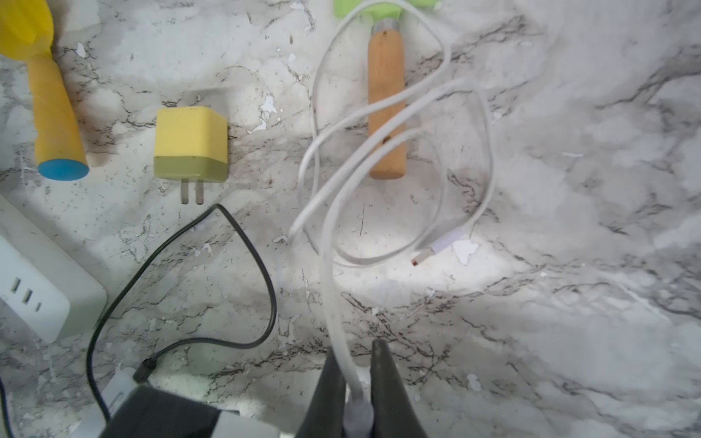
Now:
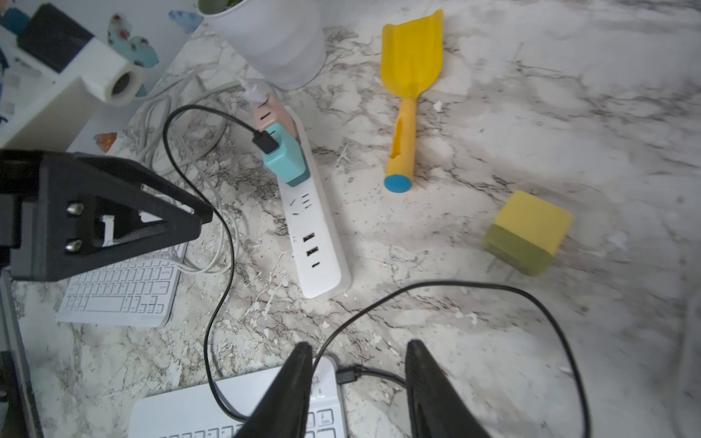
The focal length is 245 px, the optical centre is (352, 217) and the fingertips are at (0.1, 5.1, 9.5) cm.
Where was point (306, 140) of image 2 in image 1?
out of view
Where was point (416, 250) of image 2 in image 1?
[140, 221]
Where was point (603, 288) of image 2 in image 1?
[274, 155]
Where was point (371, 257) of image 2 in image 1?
[109, 255]
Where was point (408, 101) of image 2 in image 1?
[30, 64]
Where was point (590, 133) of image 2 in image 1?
[213, 7]
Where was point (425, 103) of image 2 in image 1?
[68, 54]
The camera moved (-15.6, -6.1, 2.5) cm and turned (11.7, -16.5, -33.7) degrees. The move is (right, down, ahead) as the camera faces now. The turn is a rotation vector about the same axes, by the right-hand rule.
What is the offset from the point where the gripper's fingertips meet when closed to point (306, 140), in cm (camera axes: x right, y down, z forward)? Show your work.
In image 1: out of view, so can't triangulate
Depth ≈ 30.0 cm
Right of the camera ≈ -5.6 cm
Down from the camera ≈ -8.8 cm
Offset = (right, down, depth) - fingertips = (-5.6, -8.8, 30.0) - (0.1, 5.1, 9.5) = (-5.7, -13.9, 20.5) cm
Would closing now pinch that exact spot? no
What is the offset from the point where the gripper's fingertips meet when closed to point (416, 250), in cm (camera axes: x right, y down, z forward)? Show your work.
In image 1: (140, 221)
Lens distortion: small
With the camera's turn undone = (140, 221) rotated by (-11.7, 16.5, 33.7) degrees = (254, 184)
Parallax in x = 254 - 416 = -162 px
Pixels from centre = 254 - 352 = -98 px
Depth = (focal length * move right - pixels from centre * move ahead) / parallax = (245 * (-15.6) - (-98) * 2.5) / (-162) = (-3822 - (-245)) / (-162) = -3577 / (-162) = 22.1 cm
Right of the camera ≈ 5.8 cm
Down from the camera ≈ 2.8 cm
Offset = (right, down, depth) - fingertips = (5.8, 2.8, 22.1) - (0.1, 5.1, 9.5) = (5.7, -2.3, 12.6) cm
Would closing now pinch that exact spot? no
